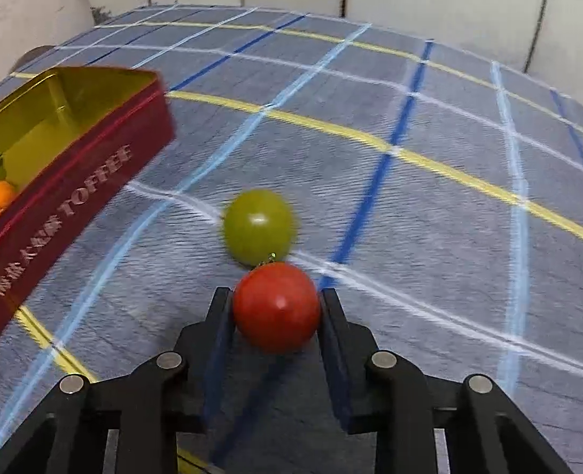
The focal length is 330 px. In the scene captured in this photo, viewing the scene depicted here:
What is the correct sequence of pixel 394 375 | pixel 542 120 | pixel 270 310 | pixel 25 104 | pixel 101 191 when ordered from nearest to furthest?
pixel 394 375, pixel 270 310, pixel 101 191, pixel 25 104, pixel 542 120

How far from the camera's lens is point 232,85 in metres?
0.28

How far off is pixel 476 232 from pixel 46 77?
39.1 centimetres

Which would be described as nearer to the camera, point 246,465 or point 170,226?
point 246,465

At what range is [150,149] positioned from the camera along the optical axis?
206 mm

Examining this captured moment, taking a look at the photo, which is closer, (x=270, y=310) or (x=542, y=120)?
(x=270, y=310)

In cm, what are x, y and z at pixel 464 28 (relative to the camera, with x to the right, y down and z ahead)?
(42.6, -48.8, 59.1)

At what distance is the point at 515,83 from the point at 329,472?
47.8 centimetres

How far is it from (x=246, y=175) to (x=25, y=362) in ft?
0.56

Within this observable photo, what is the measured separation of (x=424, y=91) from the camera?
284mm

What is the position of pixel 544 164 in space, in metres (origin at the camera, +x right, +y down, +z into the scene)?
(0.227, -0.059, 0.223)

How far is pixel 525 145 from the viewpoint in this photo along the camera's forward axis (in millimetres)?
239

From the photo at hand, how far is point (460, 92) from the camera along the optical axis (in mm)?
293

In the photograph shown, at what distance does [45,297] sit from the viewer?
0.14 meters

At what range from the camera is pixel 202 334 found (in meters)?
0.09

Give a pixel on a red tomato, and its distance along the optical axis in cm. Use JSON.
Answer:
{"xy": [277, 313], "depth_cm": 10.2}

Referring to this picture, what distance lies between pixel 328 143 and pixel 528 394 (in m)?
0.20

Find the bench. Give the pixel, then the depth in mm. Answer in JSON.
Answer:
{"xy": [464, 193], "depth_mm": 196}

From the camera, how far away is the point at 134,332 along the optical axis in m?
0.13
